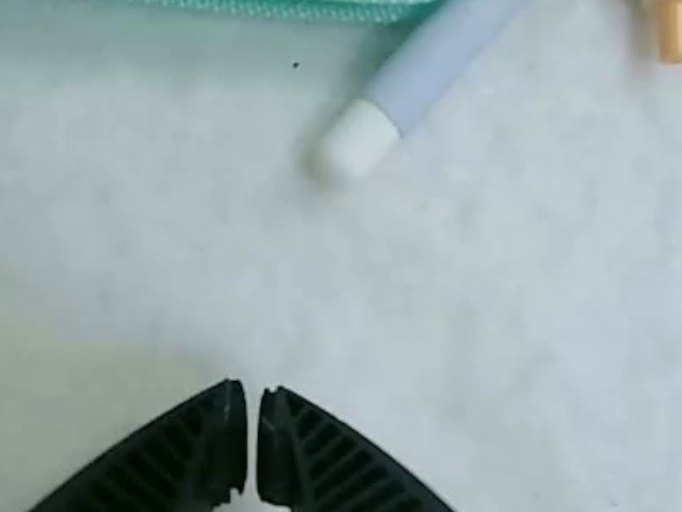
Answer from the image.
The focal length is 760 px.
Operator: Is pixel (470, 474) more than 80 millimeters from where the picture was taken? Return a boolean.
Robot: True
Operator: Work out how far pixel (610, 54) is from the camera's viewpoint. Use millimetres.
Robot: 164 millimeters
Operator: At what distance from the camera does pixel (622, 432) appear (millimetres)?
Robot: 153 millimeters
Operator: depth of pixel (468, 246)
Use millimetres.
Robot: 155 millimeters
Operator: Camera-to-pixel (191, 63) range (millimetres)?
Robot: 152 millimeters
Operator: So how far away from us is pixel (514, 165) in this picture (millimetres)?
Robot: 158 millimeters
